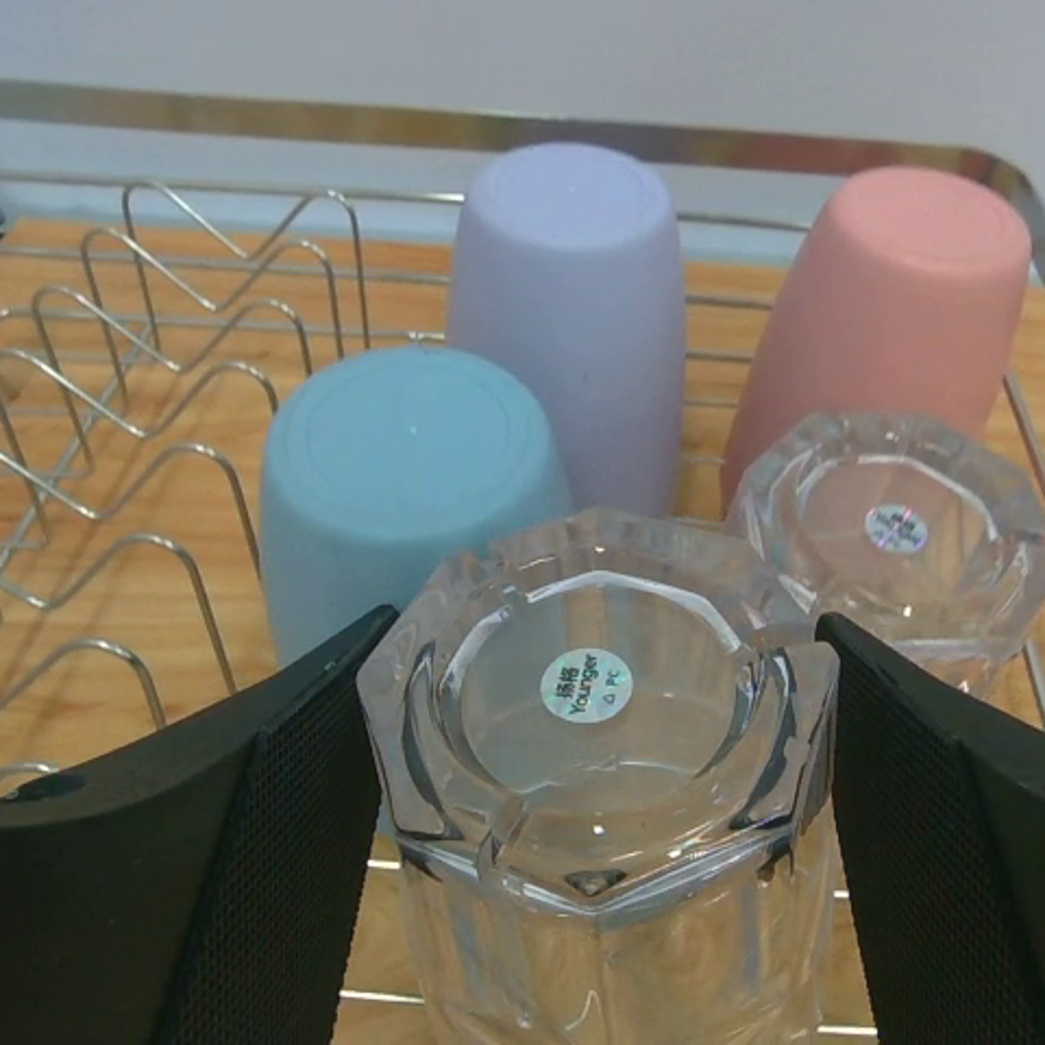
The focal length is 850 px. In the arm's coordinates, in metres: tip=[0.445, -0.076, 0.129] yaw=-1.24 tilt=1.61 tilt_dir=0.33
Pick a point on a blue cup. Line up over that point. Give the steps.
Blue cup: at (408, 456)
Spot straight below the gripper: (606, 645)
Offset right in the image ≈ -0.036 m
Offset up in the image ≈ 0.025 m
Image right, in the arm's axes = (cos(yaw), sin(yaw)) = (cos(-1.24), sin(-1.24)) = (0.325, -0.946)
Image up, in the arm's axes = (-sin(yaw), cos(yaw)) = (0.946, 0.325)
Move = offset right · image right + offset up · image up = -0.036 · (0.325, -0.946) + 0.025 · (0.946, 0.325) = (0.012, 0.042) m
New position = tip + move = (0.445, -0.076) + (0.012, 0.042) = (0.457, -0.034) m
Distance to move = √(0.012² + 0.042²) = 0.044 m
Already lined up (within 0.02 m)? 0.044 ≥ 0.02, so no
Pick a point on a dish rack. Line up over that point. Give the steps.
Dish rack: at (99, 371)
Spot straight below the gripper: (606, 645)
Offset right in the image ≈ -0.215 m
Offset up in the image ≈ 0.207 m
Image right, in the arm's axes = (cos(yaw), sin(yaw)) = (cos(-1.24), sin(-1.24)) = (0.325, -0.946)
Image up, in the arm's axes = (-sin(yaw), cos(yaw)) = (0.946, 0.325)
Move = offset right · image right + offset up · image up = -0.215 · (0.325, -0.946) + 0.207 · (0.946, 0.325) = (0.126, 0.271) m
New position = tip + move = (0.445, -0.076) + (0.126, 0.271) = (0.571, 0.195) m
Distance to move = √(0.126² + 0.271²) = 0.299 m
Already lined up (within 0.02 m)? 0.299 ≥ 0.02, so no
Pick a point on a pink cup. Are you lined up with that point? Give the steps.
Pink cup: at (900, 299)
Spot straight below the gripper: (606, 645)
Offset right in the image ≈ 0.071 m
Offset up in the image ≈ 0.096 m
Image right, in the arm's axes = (cos(yaw), sin(yaw)) = (cos(-1.24), sin(-1.24)) = (0.325, -0.946)
Image up, in the arm's axes = (-sin(yaw), cos(yaw)) = (0.946, 0.325)
Move = offset right · image right + offset up · image up = 0.071 · (0.325, -0.946) + 0.096 · (0.946, 0.325) = (0.114, -0.036) m
New position = tip + move = (0.445, -0.076) + (0.114, -0.036) = (0.559, -0.112) m
Distance to move = √(0.114² + (-0.036)²) = 0.120 m
Lined up (within 0.02 m)? 0.120 ≥ 0.02, so no
